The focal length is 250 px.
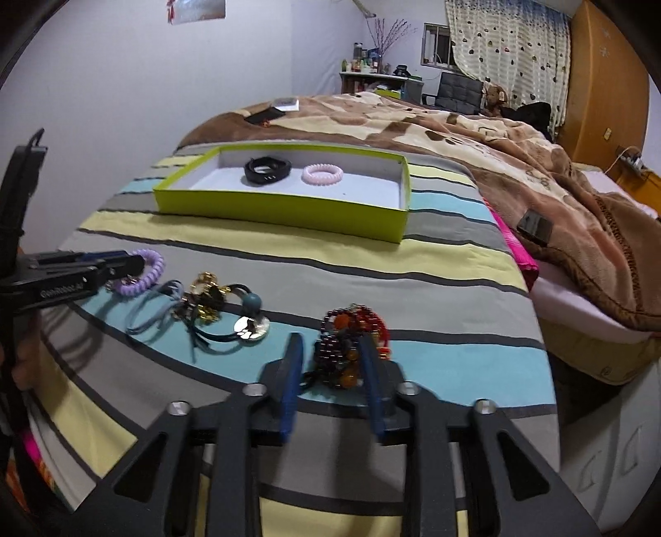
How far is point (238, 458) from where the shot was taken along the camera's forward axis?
0.154 feet

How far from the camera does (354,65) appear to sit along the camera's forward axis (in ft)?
6.320

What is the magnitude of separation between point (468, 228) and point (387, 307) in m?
0.141

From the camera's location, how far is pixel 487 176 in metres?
0.508

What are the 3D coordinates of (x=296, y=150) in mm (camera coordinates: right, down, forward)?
(-45, -174, 316)

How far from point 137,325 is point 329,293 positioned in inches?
5.71

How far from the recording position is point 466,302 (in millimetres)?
164

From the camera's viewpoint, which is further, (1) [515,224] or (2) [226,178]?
(1) [515,224]

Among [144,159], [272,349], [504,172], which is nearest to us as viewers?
[272,349]

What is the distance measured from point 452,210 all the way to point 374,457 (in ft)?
0.822

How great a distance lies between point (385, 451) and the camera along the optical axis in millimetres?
99

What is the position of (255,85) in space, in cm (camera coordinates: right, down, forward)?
(-53.9, -141.5, 142.2)

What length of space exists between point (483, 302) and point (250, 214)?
212 millimetres

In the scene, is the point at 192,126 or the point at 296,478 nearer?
the point at 296,478

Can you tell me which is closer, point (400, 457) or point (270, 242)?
point (400, 457)

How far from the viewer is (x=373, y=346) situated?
103mm

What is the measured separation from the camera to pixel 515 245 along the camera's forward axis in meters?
0.345

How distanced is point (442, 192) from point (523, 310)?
7.14 inches

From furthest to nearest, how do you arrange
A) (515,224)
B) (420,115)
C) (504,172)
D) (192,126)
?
(192,126) → (420,115) → (504,172) → (515,224)

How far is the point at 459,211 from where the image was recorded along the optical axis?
25.1 centimetres

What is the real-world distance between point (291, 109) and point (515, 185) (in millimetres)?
861

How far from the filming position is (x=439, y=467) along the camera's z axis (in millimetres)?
42

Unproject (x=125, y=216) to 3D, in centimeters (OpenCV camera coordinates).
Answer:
(-27.4, -8.2, 25.4)
